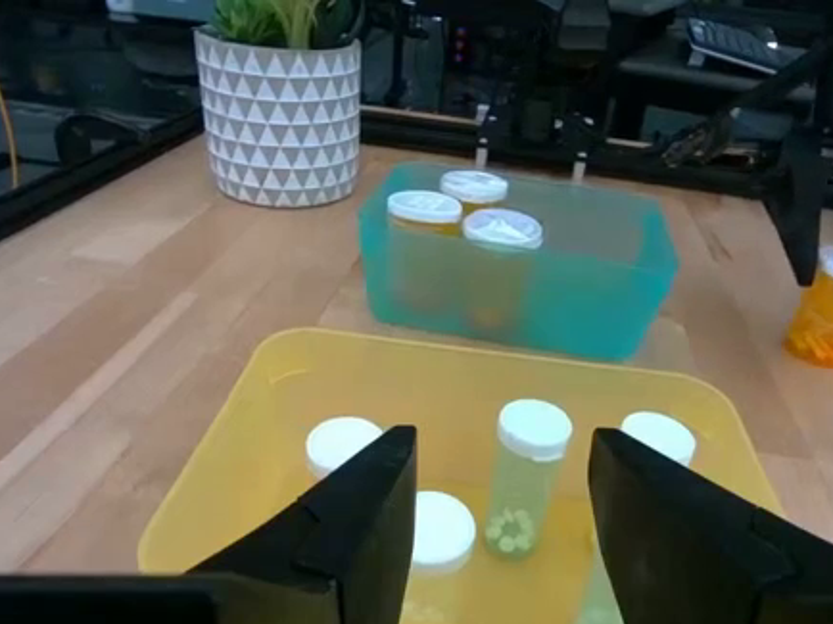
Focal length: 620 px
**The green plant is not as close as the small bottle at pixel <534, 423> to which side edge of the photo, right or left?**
right

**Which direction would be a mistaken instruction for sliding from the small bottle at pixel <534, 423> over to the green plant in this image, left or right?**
right

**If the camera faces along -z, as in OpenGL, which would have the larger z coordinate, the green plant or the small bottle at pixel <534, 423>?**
the small bottle

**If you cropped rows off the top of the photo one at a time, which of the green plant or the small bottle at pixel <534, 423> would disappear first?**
the green plant

